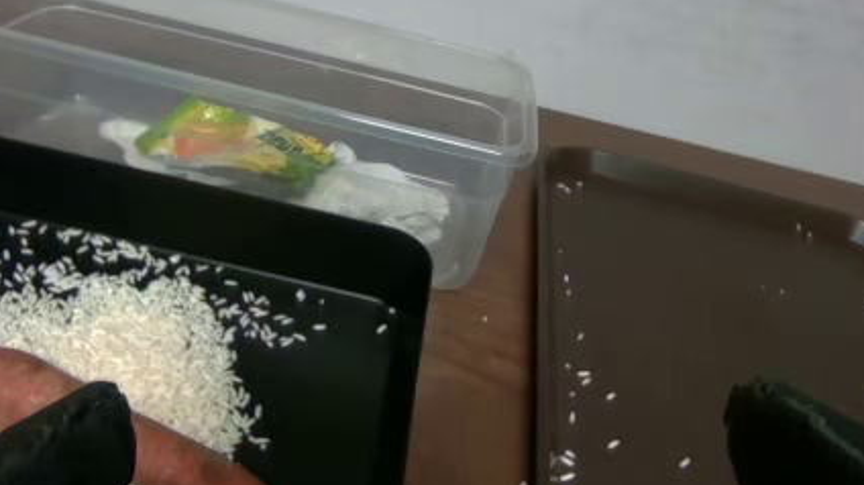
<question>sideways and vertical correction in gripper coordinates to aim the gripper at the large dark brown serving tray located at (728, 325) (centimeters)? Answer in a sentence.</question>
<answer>The gripper should go 18.0 cm right and 17.8 cm down.</answer>
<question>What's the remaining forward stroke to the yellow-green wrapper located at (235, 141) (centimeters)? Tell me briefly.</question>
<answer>Roughly 23.1 cm ahead of the tips.</answer>
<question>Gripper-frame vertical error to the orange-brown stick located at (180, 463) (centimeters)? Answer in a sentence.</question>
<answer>The up/down offset of the orange-brown stick located at (180, 463) from the tool axis, in gripper coordinates, is 11.9 cm down.</answer>
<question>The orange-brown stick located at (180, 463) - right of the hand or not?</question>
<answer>no</answer>
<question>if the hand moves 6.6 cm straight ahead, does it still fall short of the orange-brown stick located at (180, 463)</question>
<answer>yes</answer>
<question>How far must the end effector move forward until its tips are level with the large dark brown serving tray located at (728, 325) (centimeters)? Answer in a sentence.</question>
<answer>That'd be 24.5 cm.</answer>
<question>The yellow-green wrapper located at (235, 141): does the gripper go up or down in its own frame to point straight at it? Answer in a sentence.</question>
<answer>For pointing at the yellow-green wrapper located at (235, 141), the required vertical shift in the gripper's frame is down.</answer>
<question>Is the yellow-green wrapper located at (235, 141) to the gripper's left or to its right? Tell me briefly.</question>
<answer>Should be left.</answer>
